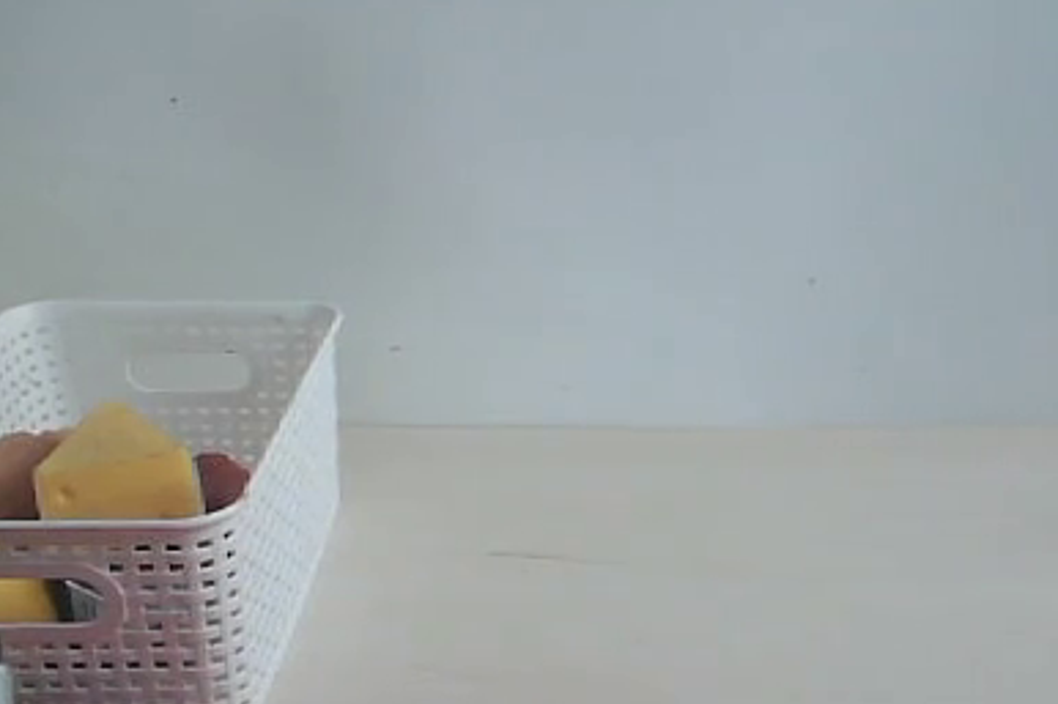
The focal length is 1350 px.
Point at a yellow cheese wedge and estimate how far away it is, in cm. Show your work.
Pixel: (116, 467)
Opposite edges: (42, 461), (193, 461)
Size in the image = 193 - 42 = 151 px
Actual size: about 5.0 cm
Distance = focal length * actual size / size in the image = 1350 * 5.0 / 151 = 44.7 cm
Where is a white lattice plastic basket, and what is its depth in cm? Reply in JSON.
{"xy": [187, 631], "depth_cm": 44.2}
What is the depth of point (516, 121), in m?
0.632
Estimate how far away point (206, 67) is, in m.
0.622
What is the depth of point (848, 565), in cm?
57.8
